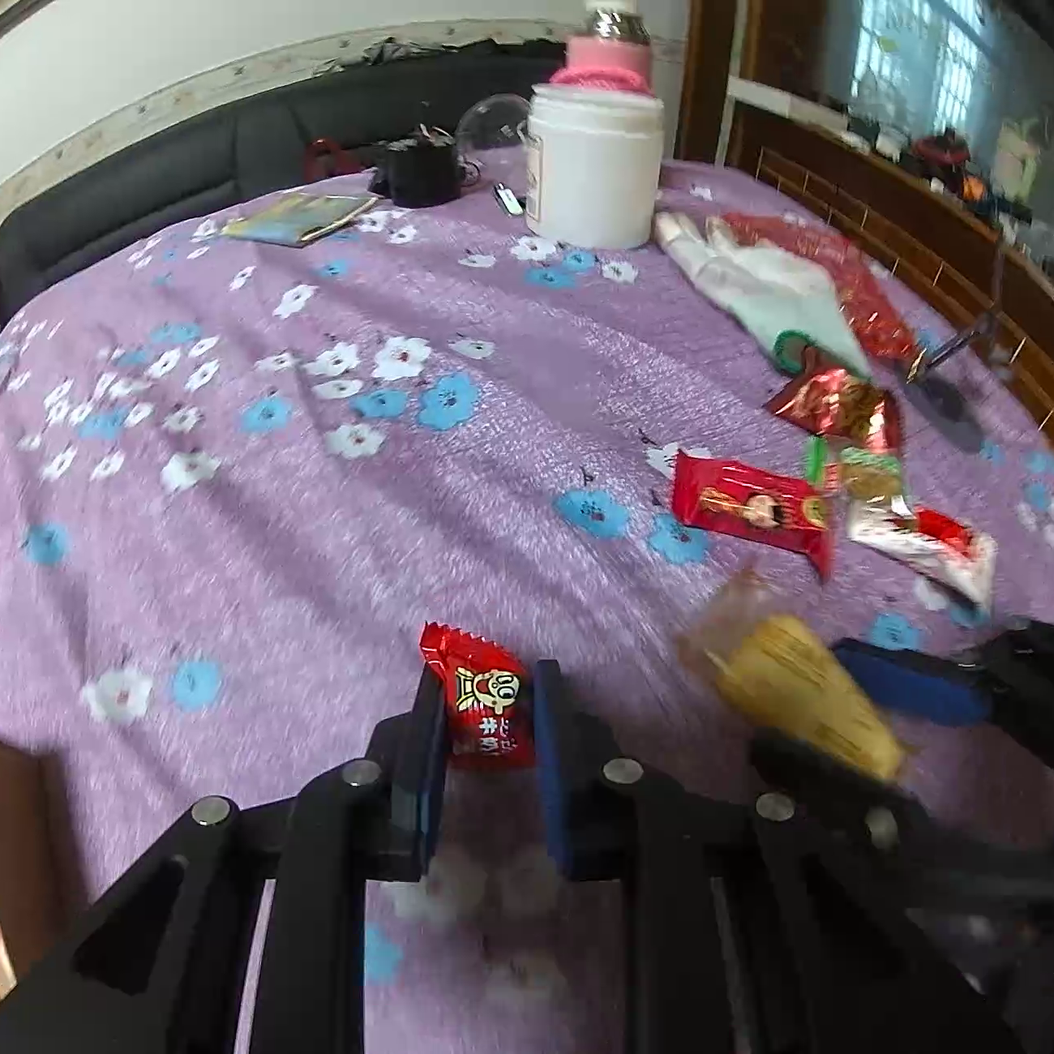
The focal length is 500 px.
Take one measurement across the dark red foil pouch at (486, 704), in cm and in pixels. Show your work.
Actual size ≈ 3.5 cm
Edge pixels: (465, 632), (506, 768)
Size in pixels = √((506 − 465)² + (768 − 632)²) = 142 px
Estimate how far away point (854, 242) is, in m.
0.663
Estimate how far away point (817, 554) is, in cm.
14.7
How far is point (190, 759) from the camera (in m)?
0.120
